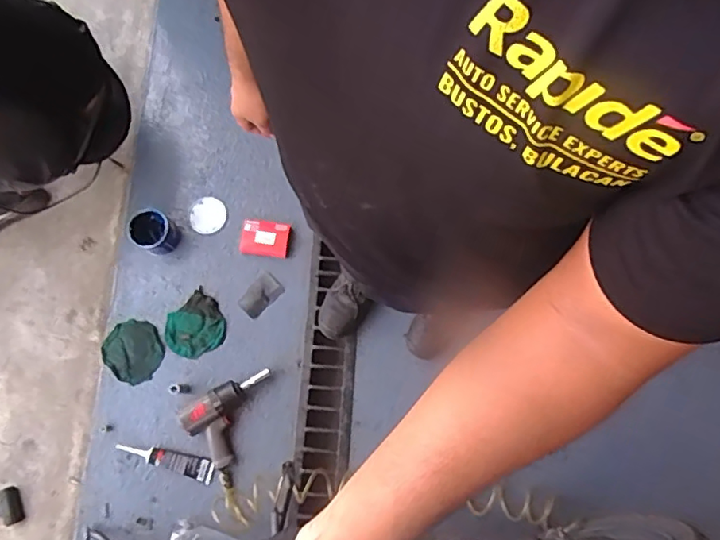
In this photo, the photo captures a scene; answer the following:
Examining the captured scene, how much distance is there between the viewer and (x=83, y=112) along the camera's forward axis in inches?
51.47

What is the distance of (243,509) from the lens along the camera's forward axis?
4.391 ft

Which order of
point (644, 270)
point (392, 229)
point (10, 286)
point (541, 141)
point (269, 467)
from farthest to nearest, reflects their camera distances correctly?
point (10, 286)
point (269, 467)
point (392, 229)
point (644, 270)
point (541, 141)

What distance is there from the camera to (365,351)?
56.24 inches

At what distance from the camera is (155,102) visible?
1571 mm

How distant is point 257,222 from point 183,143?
12.96 inches

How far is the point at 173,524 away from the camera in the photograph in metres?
1.331

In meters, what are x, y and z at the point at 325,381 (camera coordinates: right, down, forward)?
(-0.089, 0.287, 1.426)

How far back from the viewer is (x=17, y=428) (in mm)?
1404

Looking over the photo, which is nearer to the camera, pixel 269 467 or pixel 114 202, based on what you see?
pixel 269 467

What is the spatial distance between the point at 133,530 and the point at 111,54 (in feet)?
4.243

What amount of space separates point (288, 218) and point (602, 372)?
3.981 feet

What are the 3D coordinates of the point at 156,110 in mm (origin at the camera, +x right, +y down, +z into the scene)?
(-574, -450, 1570)

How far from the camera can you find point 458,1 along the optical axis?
202 mm

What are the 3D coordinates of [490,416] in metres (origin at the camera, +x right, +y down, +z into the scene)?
(0.085, 0.095, 0.360)

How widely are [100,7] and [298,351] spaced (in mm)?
1159

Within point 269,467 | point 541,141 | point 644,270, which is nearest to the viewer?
point 541,141

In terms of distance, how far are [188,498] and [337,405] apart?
42.2 cm

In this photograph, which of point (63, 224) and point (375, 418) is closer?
point (375, 418)

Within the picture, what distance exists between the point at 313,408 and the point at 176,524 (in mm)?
416

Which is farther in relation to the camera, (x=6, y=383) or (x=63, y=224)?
(x=63, y=224)

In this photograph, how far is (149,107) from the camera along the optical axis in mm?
1568

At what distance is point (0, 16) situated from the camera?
113.2 centimetres
